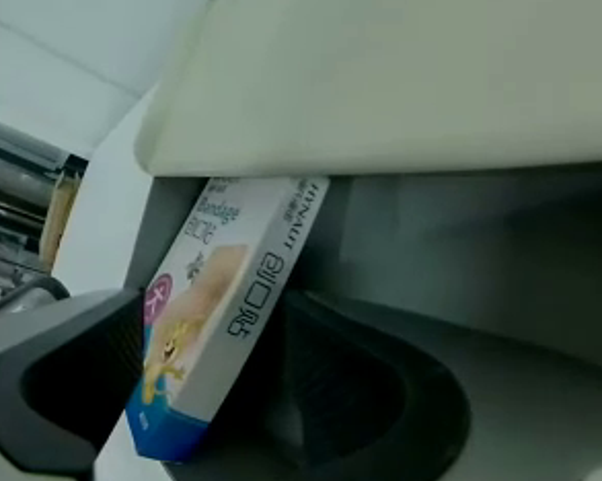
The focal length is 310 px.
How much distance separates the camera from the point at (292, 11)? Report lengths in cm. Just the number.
10.5
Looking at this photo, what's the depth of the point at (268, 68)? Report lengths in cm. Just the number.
10.7
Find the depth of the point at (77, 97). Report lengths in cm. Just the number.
57.7
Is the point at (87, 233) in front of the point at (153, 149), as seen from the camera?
no
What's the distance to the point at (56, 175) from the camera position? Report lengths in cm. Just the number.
141.5
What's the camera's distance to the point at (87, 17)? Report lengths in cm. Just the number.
38.5
